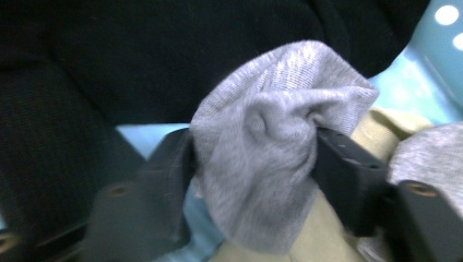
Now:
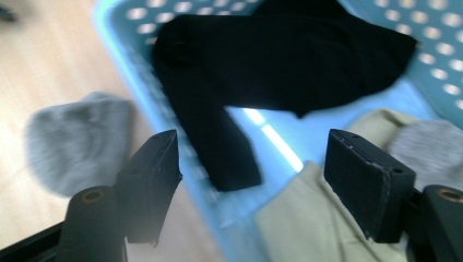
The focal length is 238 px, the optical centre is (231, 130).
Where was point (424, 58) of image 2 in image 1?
[446, 17]
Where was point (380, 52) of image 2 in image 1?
[371, 13]
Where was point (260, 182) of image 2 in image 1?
[189, 239]
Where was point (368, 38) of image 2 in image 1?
out of view
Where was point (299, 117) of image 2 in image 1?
hidden
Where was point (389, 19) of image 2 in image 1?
out of view
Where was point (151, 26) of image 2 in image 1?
out of view
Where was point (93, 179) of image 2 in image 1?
out of view
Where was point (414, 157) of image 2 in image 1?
hidden
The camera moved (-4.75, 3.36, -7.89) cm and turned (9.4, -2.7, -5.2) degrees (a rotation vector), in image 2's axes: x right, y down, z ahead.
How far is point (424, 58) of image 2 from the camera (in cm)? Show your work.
In image 1: (446, 17)
Lens distortion: small
Corrected for the turn = (446, 17) rotated by (-9.4, 2.7, 5.2) degrees = (462, 78)
Shift in x = 462 − 424 = 38 px
Pixels from centre = 462 − 231 = 231 px
Depth = (focal length × move right − pixels from centre × move ahead) ÷ shift = (238 × (-4.75) − 231 × (-7.89)) ÷ 38 = (-1130.5 − (-1822.59)) ÷ 38 = 692.09 ÷ 38 = 18.2 cm
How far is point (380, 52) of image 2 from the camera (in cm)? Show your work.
In image 1: (371, 13)
Lens distortion: small
Corrected for the turn = (371, 13) rotated by (-9.4, 2.7, 5.2) degrees = (386, 68)
Shift in y = 68 − 52 = 16 px
Pixels from centre = 68 − 130 = -62 px
Depth = (focal length × move down − pixels from centre × move ahead) ÷ shift = (238 × 3.36 − (-62) × (-7.89)) ÷ 16 = (799.68 − 489.18) ÷ 16 = 310.5 ÷ 16 = 19.4 cm
